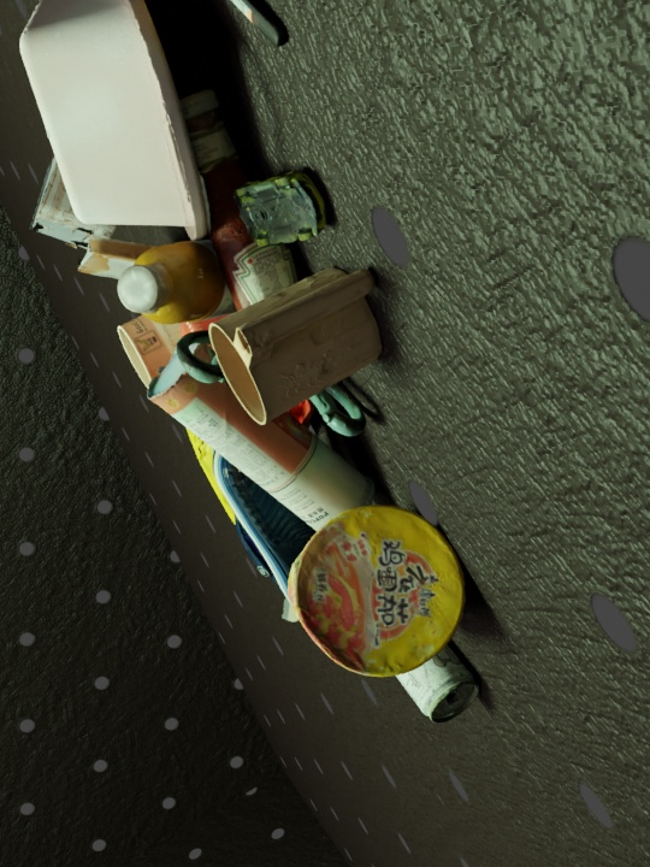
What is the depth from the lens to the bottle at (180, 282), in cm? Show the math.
Opposite edges: (116, 285), (227, 285)
Actual size across the line of sight ~ 9.3 cm
Size in the image = 227 - 116 = 111 px
Focal length ~ 1100 px
Depth = focal length * actual size / size in the image = 1100 * 9.3 / 111 = 92.2 cm
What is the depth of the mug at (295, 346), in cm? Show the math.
Opposite edges: (217, 358), (374, 283)
Actual size across the line of sight ~ 12.7 cm
Size in the image = sqrt((374 - 217)**2 + (358 - 283)**2) = 174 px
Depth = focal length * actual size / size in the image = 1100 * 12.7 / 174 = 80.3 cm
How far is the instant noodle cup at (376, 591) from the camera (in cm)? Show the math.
Opposite edges: (288, 591), (465, 591)
Actual size across the line of sight ~ 15.1 cm
Size in the image = 465 - 288 = 177 px
Depth = focal length * actual size / size in the image = 1100 * 15.1 / 177 = 93.8 cm
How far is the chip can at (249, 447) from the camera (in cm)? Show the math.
Opposite edges: (165, 364), (351, 509)
Actual size across the line of sight ~ 20.8 cm
Size in the image = sqrt((351 - 165)**2 + (509 - 364)**2) = 236 px
Depth = focal length * actual size / size in the image = 1100 * 20.8 / 236 = 96.9 cm
